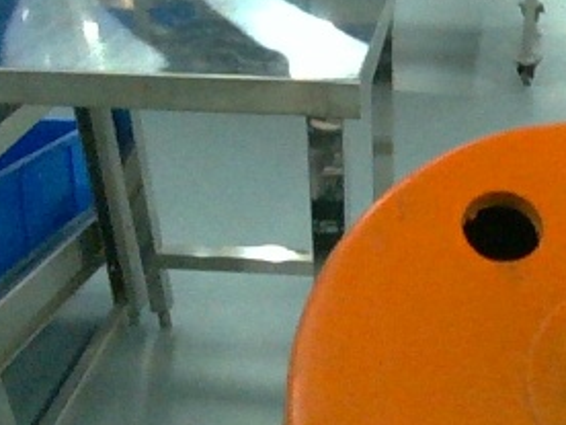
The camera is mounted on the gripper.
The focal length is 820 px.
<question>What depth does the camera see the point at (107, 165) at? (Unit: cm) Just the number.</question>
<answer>156</answer>
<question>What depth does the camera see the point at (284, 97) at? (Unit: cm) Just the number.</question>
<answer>83</answer>
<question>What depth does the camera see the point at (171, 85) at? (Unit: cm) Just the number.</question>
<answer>85</answer>
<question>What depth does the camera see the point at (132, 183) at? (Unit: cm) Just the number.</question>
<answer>161</answer>
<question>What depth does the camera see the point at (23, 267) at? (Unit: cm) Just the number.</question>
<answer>153</answer>
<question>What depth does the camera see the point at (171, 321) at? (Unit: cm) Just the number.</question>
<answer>180</answer>
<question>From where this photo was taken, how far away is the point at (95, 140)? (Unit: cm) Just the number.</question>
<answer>153</answer>
